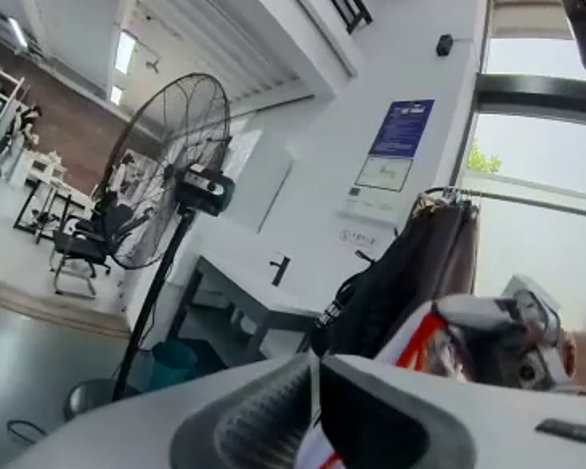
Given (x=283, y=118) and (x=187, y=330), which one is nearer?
(x=187, y=330)

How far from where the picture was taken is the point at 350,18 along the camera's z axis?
197.5 centimetres

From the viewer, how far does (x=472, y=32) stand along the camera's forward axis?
3.918 feet

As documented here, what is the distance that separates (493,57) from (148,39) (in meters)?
3.822

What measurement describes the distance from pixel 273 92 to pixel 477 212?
255.4 cm

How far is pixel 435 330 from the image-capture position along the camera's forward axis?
0.199m

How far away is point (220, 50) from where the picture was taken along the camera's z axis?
2.238 metres

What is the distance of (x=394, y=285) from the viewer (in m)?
0.677

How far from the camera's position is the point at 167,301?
138.1cm

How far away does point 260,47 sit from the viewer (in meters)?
2.030

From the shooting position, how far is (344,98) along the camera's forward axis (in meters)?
1.802

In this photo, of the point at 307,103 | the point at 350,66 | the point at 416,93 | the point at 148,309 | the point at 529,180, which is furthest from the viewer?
the point at 307,103

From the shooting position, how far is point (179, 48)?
237.9 centimetres

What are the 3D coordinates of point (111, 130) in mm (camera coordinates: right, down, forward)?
(-4031, -2268, 4515)

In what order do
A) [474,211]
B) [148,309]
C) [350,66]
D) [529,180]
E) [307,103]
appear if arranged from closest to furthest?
[474,211] → [148,309] → [529,180] → [350,66] → [307,103]

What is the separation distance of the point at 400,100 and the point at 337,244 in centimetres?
106.4

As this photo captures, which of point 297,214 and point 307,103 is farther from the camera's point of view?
point 307,103

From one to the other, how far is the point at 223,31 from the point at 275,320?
2615 millimetres

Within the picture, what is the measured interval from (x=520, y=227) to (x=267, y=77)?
8.908 ft

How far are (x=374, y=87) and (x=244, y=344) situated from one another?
6.408 ft

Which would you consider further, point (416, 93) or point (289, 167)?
point (289, 167)

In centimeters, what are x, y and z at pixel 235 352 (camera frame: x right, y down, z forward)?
(-28.3, 56.2, 108.3)

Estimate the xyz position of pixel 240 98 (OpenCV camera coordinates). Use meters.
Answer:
(-0.744, -1.845, 3.050)
